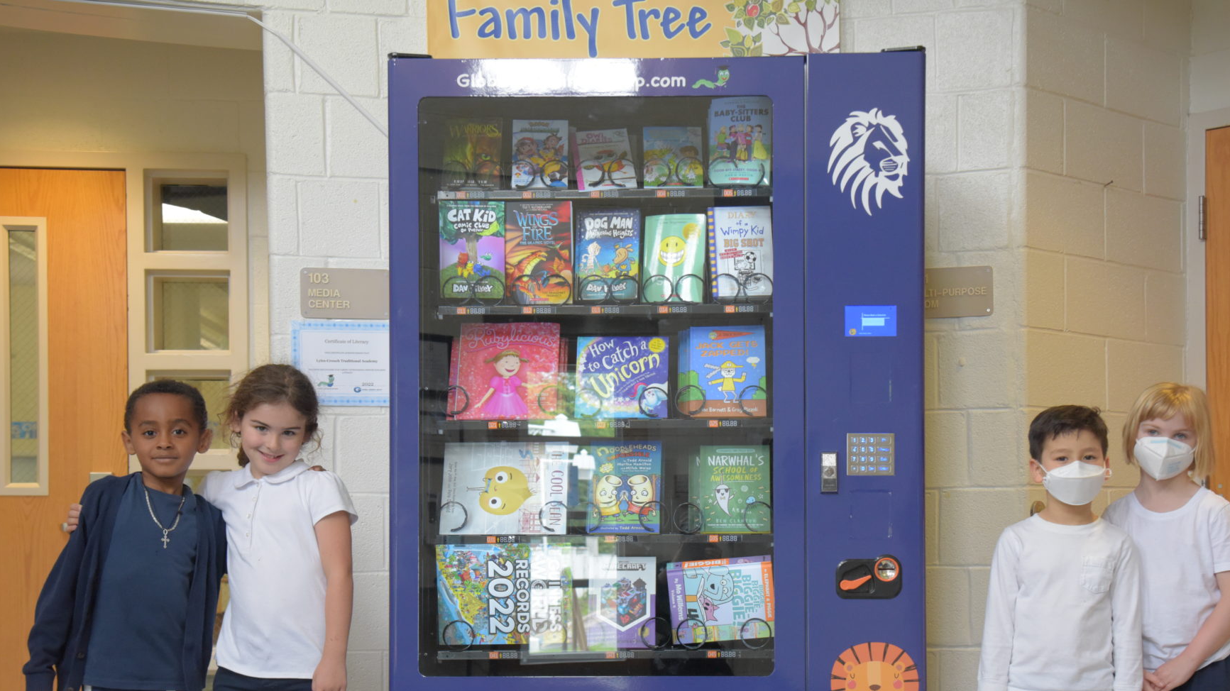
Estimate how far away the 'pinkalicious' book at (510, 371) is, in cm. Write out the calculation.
Edge pixels: (451, 370), (559, 370)
Actual size ≈ 27.0 cm
Size in pixels = 559 − 451 = 108 px
Focal length ≈ 1040 px
Depth = focal length × actual size / size in pixels = 1040 × 27.0 / 108 = 260.0 cm
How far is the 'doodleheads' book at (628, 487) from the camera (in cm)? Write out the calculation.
Edge pixels: (623, 443), (623, 533)
Actual size ≈ 22.3 cm
Size in pixels = 533 − 443 = 90 px
Depth = focal length × actual size / size in pixels = 1040 × 22.3 / 90 = 257.7 cm
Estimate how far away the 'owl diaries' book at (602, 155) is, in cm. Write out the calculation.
Edge pixels: (575, 158), (632, 158)
Actual size ≈ 14.6 cm
Size in pixels = 632 − 575 = 57 px
Depth = focal length × actual size / size in pixels = 1040 × 14.6 / 57 = 266.4 cm
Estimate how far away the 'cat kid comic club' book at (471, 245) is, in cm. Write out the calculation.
Edge pixels: (471, 201), (471, 300)
Actual size ≈ 24.2 cm
Size in pixels = 300 − 201 = 99 px
Depth = focal length × actual size / size in pixels = 1040 × 24.2 / 99 = 254.2 cm
